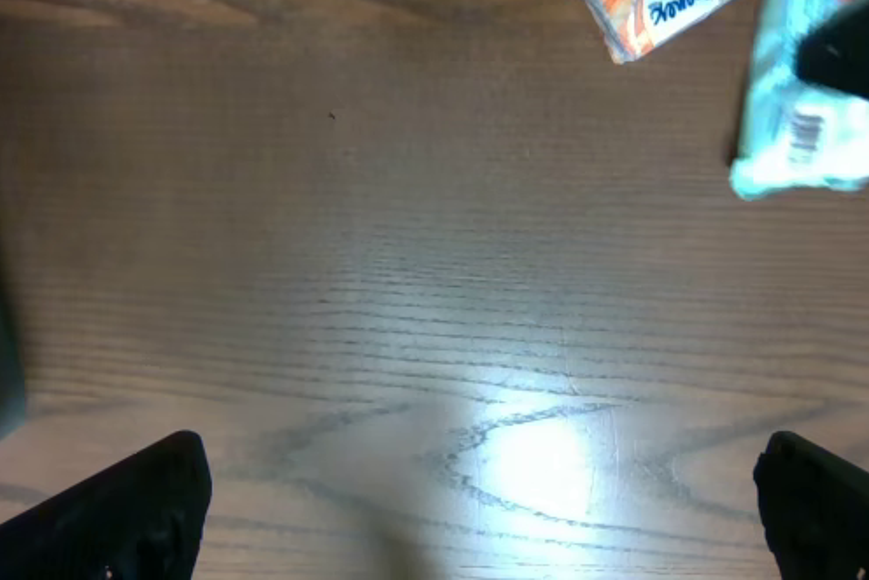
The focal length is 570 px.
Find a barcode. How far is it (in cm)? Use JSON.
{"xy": [806, 123], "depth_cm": 23.5}
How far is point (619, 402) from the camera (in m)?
0.288
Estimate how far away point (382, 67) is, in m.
0.250
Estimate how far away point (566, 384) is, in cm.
28.6
